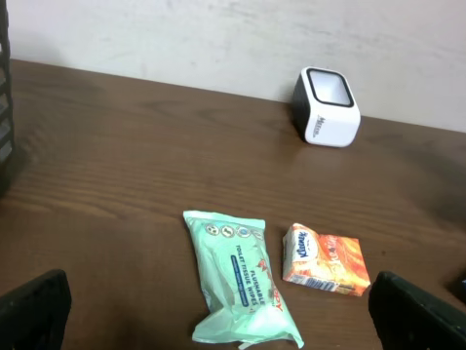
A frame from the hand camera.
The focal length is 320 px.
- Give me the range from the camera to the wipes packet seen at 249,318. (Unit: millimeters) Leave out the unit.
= 230
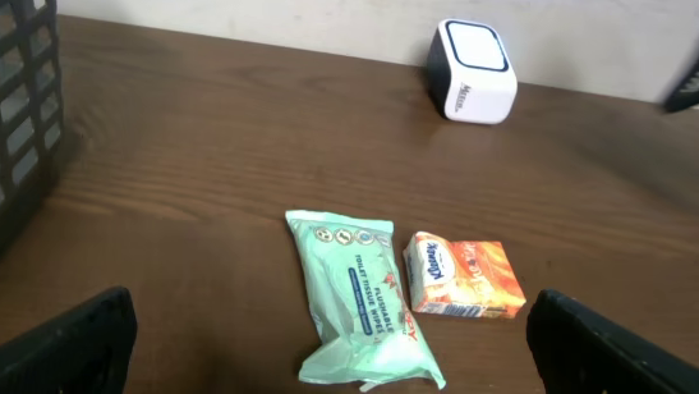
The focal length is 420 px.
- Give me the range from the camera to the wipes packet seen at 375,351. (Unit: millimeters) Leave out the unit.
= 230
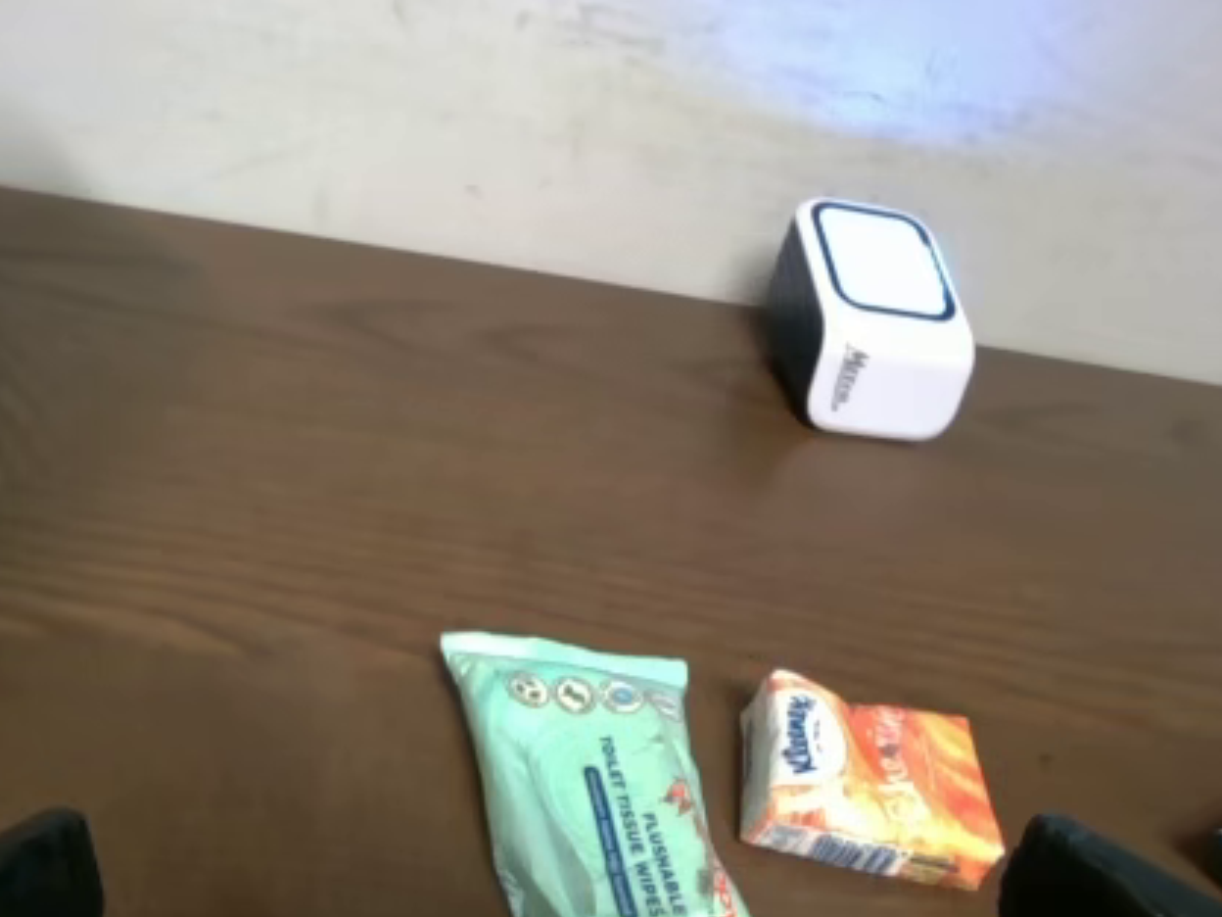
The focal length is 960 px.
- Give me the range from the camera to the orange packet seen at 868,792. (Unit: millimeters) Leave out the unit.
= 287
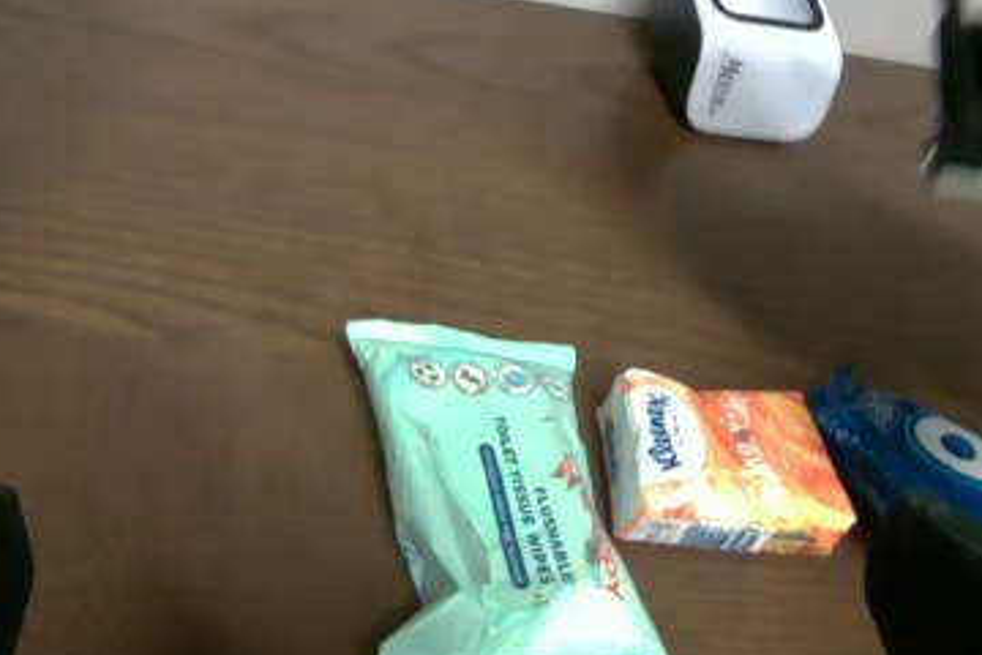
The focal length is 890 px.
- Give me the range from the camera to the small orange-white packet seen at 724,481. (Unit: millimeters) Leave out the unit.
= 277
